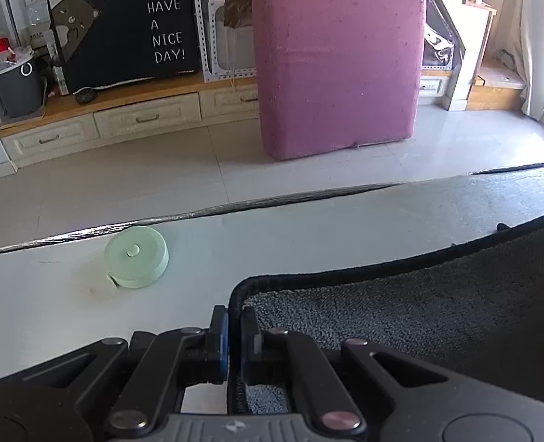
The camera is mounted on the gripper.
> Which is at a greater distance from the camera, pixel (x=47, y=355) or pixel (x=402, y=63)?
pixel (x=402, y=63)
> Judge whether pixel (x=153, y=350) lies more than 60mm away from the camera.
yes
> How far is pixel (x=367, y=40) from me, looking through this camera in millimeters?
approximately 1274mm
